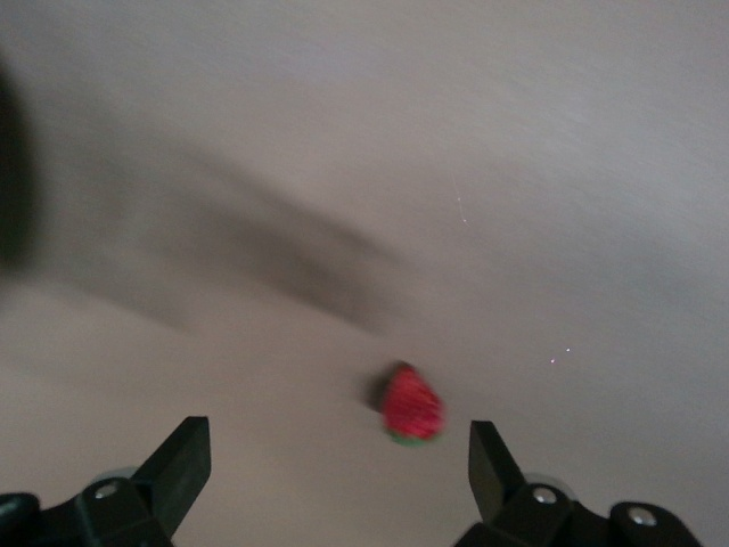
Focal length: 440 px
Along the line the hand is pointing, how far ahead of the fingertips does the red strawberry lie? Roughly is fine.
5 cm in the pointing direction.
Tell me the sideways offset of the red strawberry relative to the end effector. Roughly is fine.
Looks like 3 cm right.
